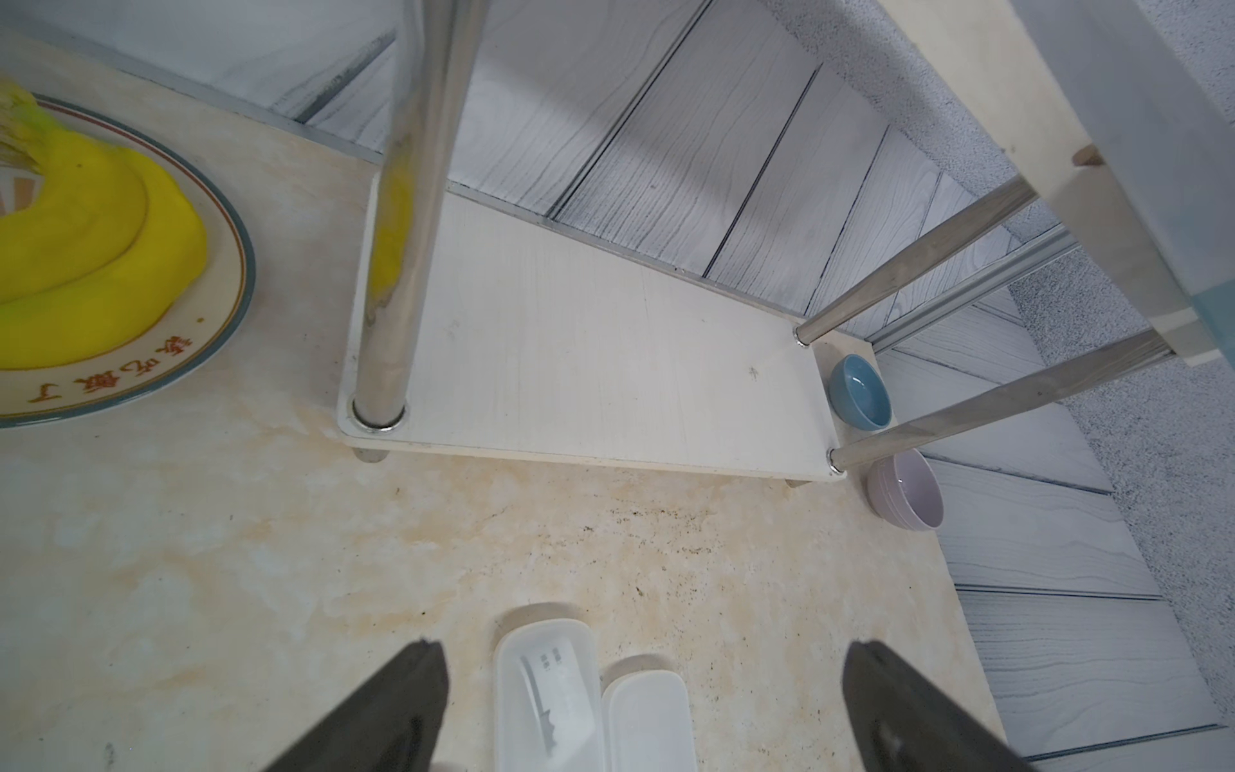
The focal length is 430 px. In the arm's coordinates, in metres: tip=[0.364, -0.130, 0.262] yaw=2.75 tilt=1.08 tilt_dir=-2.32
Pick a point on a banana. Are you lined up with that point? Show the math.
Banana: pixel (130, 287)
Where the gripper would land if it went straight down: (422, 661)
Error right in the image: about -0.185 m
Error up in the image: about 0.160 m
Image right, in the arm's axes = (cos(yaw), sin(yaw)) = (cos(2.75), sin(2.75)) = (-0.924, 0.382)
Image up, in the arm's axes = (-sin(yaw), cos(yaw)) = (-0.382, -0.924)
Move = error right * image right + error up * image up = -0.185 * (-0.924, 0.382) + 0.160 * (-0.382, -0.924) = (0.110, -0.219) m
New position = tip + move = (0.364, -0.130) + (0.110, -0.219) = (0.474, -0.349) m
Length of the move = sqrt(0.110^2 + (-0.219)^2) = 0.245 m
Lined up (within 0.02 m)? 0.245 >= 0.02, so no
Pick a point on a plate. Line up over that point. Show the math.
Plate: pixel (182, 349)
Where the gripper would land if it went straight down: (422, 661)
Error right in the image: about -0.169 m
Error up in the image: about 0.152 m
Image right, in the arm's axes = (cos(yaw), sin(yaw)) = (cos(2.75), sin(2.75)) = (-0.924, 0.382)
Image up, in the arm's axes = (-sin(yaw), cos(yaw)) = (-0.382, -0.924)
Move = error right * image right + error up * image up = -0.169 * (-0.924, 0.382) + 0.152 * (-0.382, -0.924) = (0.098, -0.205) m
New position = tip + move = (0.364, -0.130) + (0.098, -0.205) = (0.462, -0.335) m
Length of the move = sqrt(0.098^2 + (-0.205)^2) = 0.227 m
Lined up already (within 0.02 m)? 0.227 >= 0.02, so no
